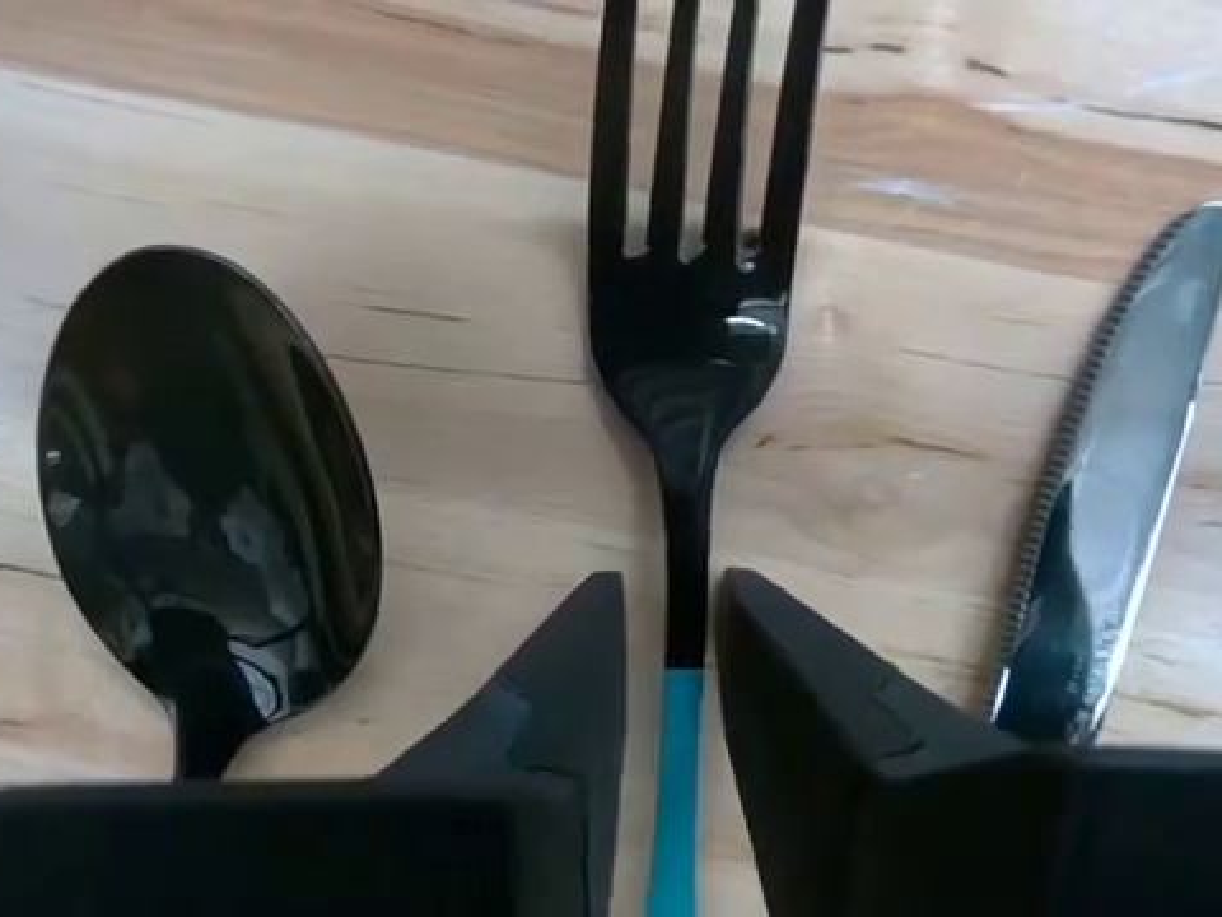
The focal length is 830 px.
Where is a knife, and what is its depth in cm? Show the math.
Pixel: (1123, 447)
Endpoints: (1046, 448), (1173, 485)
Span in pixels = sqrt((1173 - 1046)**2 + (485 - 448)**2) = 132 px
Real span ~ 1.7 cm
Distance = focal length * real span / span in pixels = 830 * 1.7 / 132 = 10.7 cm
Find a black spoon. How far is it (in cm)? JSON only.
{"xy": [215, 497], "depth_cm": 8.8}
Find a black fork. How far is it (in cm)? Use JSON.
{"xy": [688, 281], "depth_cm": 10.1}
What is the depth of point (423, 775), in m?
0.056
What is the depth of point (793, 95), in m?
0.101
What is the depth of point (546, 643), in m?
0.080
